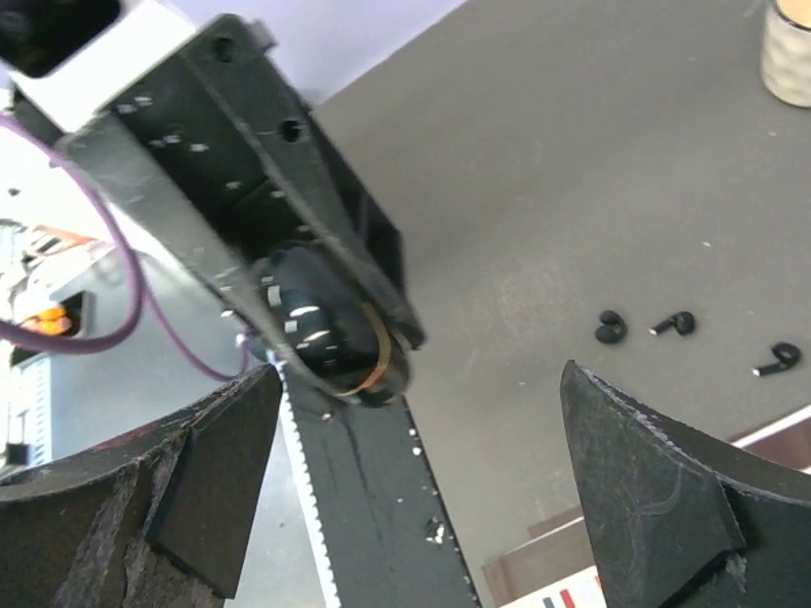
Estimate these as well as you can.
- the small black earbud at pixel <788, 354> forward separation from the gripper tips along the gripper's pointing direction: 12.8 centimeters
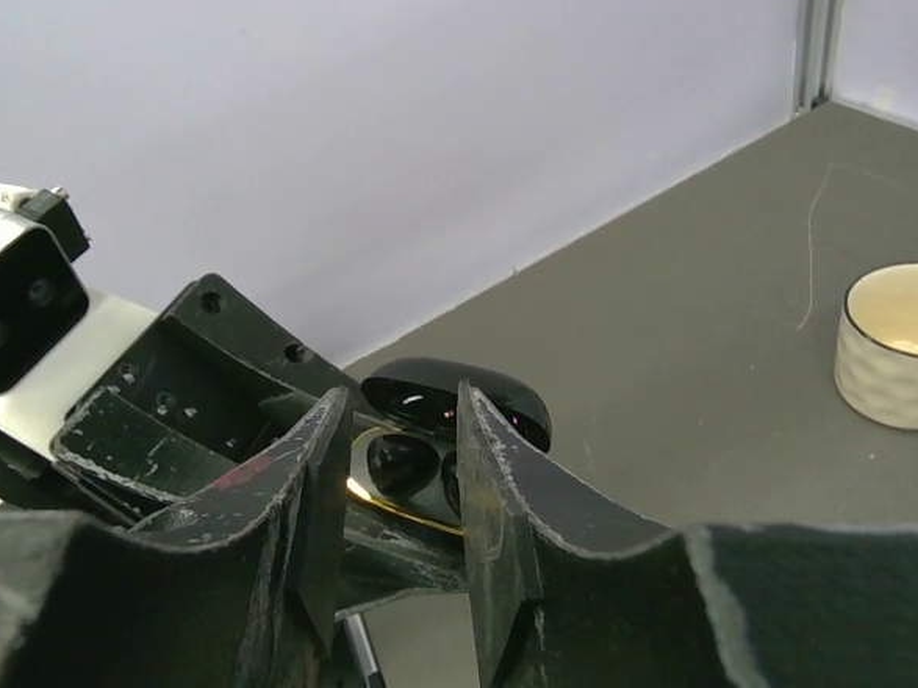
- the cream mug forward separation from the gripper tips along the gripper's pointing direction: 15.2 centimeters
